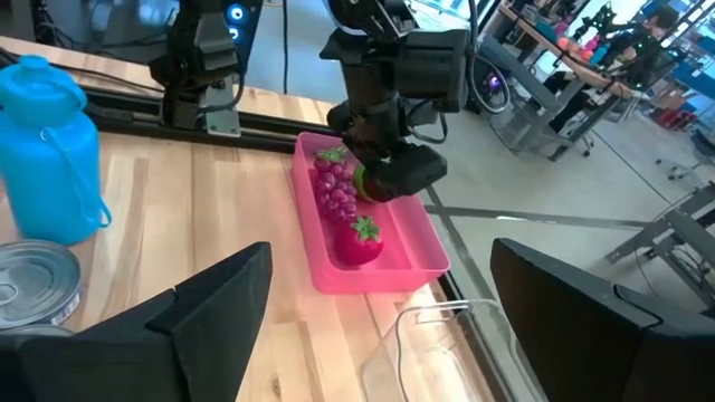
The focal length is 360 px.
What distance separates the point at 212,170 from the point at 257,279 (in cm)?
48.3

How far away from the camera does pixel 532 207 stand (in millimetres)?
2684

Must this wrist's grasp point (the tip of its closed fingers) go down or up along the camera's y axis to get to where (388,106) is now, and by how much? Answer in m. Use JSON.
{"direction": "up", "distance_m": 0.118}

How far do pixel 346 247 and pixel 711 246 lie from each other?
2.734 meters

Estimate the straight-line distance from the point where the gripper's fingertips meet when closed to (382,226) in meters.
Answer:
0.492

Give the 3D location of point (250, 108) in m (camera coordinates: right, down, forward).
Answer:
(-0.190, -0.162, 0.659)

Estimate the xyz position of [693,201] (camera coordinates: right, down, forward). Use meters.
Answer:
(2.118, 0.024, 2.252)

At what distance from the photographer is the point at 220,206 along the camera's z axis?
494 millimetres

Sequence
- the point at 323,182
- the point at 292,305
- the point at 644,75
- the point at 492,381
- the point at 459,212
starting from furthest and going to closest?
1. the point at 644,75
2. the point at 459,212
3. the point at 323,182
4. the point at 492,381
5. the point at 292,305

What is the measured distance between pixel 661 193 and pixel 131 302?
5292 mm

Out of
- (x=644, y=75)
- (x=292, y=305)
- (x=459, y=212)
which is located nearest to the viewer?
(x=292, y=305)

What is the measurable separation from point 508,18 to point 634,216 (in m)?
2.186

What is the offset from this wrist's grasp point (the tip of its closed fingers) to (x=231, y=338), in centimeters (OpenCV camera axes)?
(-3.7, 1.2, -3.1)

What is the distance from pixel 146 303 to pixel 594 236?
130.24 inches

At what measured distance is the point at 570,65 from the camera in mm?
2859

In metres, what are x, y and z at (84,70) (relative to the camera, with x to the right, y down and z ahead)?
(-0.419, -0.196, 0.555)

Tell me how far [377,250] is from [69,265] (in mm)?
333

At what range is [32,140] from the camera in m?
0.287

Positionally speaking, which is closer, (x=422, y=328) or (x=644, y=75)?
(x=422, y=328)

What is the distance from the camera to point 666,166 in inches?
196.73

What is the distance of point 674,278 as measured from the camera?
9.037ft

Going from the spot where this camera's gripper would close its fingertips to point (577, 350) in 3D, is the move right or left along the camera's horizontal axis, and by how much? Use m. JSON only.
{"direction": "right", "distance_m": 0.035}

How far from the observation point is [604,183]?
3.615 meters

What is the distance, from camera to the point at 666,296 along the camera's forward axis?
100.12 inches

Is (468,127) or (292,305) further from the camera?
(468,127)

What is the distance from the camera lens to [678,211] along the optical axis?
7.483 feet

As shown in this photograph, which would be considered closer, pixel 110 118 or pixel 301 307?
pixel 301 307
